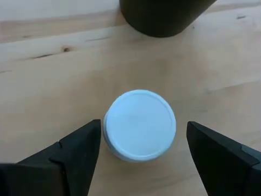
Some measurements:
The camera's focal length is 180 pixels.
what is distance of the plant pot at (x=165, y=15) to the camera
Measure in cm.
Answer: 14.9 centimetres
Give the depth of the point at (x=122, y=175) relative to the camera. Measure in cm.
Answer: 15.0 centimetres
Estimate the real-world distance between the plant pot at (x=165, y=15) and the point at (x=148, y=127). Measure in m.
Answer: 0.105 metres
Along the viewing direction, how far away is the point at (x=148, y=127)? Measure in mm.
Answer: 90 millimetres
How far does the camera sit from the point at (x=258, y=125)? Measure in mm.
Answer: 172 millimetres
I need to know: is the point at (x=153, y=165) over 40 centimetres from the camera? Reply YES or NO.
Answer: NO
